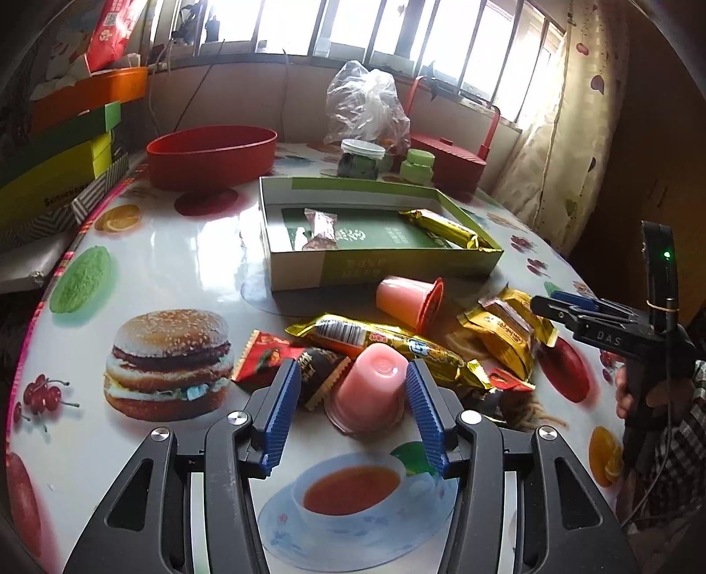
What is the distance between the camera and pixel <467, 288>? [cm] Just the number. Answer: 25.9
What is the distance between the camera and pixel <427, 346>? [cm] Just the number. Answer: 16.5
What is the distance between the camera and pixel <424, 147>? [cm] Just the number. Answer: 48.4
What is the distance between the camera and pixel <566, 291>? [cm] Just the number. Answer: 31.9
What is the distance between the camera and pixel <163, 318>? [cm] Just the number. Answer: 16.1
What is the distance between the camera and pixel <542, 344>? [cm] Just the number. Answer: 22.5
